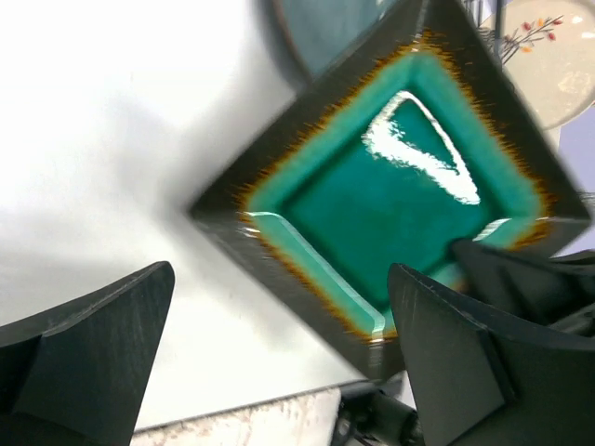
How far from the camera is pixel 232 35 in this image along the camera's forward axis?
0.928 feet

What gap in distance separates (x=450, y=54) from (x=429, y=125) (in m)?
0.04

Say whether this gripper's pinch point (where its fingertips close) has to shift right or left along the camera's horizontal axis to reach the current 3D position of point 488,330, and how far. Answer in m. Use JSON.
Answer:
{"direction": "right", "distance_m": 0.048}

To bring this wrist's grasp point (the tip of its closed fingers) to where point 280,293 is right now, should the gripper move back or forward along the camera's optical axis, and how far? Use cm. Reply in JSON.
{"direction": "forward", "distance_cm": 10.4}

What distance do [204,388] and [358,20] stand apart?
1.294 feet

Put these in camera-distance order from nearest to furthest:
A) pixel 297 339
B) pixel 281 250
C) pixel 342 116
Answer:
pixel 342 116, pixel 281 250, pixel 297 339

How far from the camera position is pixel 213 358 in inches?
12.32

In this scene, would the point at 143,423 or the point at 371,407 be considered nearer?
the point at 143,423

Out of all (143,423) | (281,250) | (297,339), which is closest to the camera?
(281,250)

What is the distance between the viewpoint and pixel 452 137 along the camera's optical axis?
24.9 cm

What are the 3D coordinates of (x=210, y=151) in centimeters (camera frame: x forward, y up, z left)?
(28.3, 6.0, 6.5)

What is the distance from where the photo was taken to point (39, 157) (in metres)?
0.20

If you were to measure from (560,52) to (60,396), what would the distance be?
718 millimetres

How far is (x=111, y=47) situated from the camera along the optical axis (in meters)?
0.22

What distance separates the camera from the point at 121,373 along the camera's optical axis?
0.11m

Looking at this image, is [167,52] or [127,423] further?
[167,52]

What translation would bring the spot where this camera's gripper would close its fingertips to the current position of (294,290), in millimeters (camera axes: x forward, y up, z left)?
(105, -26, -6)

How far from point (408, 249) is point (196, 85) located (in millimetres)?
197

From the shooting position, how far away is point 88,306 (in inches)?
3.79

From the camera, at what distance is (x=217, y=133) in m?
0.28

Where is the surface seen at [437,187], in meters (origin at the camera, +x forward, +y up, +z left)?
(0.257, 0.030, -0.102)

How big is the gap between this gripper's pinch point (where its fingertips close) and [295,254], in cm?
10.4

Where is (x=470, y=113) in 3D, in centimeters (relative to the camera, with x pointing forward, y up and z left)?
(24.0, 7.7, -11.8)

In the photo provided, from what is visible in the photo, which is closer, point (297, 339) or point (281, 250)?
point (281, 250)

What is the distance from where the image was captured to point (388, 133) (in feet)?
0.80

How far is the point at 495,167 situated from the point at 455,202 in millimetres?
36

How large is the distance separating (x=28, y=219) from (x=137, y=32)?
13.3 cm
